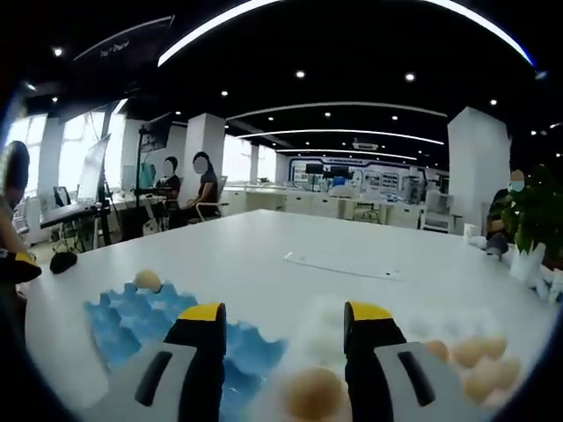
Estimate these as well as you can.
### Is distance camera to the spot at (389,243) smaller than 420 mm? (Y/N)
N

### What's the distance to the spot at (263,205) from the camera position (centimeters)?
367.9 cm

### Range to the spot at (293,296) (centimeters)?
28.5 cm

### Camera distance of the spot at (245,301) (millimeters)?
264 mm

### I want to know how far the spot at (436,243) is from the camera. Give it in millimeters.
553 mm

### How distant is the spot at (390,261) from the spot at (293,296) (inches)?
11.6 in

